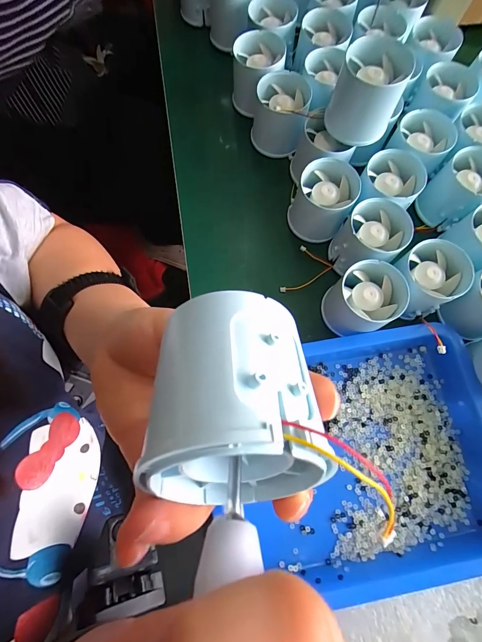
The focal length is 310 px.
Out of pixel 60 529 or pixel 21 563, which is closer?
pixel 21 563

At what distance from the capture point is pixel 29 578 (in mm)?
153

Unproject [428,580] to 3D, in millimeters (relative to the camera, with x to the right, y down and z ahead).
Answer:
(125, 174, 207)

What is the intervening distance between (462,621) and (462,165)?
357 mm

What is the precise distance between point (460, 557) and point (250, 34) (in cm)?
48.2

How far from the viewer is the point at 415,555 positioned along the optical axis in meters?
0.224

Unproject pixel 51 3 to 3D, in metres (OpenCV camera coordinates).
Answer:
(-0.180, -0.303, 0.295)

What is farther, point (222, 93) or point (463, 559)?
point (222, 93)

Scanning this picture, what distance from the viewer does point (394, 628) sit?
203 mm

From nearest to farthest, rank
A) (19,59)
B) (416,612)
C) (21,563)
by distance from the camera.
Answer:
(21,563)
(416,612)
(19,59)

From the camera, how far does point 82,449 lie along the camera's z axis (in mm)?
203

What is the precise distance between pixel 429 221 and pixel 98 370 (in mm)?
323

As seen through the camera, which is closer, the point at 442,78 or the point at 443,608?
the point at 443,608

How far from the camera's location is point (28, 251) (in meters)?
0.248

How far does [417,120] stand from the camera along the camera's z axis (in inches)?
11.67

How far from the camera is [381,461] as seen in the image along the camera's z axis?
0.246 meters

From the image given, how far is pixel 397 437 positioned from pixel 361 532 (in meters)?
0.076

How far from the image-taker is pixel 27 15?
11.27 inches

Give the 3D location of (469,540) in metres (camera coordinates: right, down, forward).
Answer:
(0.168, 0.162, 0.228)

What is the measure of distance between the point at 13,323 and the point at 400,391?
28.7 centimetres

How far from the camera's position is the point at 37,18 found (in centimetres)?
29.4

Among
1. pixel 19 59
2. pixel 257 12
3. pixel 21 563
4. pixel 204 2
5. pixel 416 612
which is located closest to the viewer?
pixel 21 563

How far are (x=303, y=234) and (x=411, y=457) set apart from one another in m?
0.213
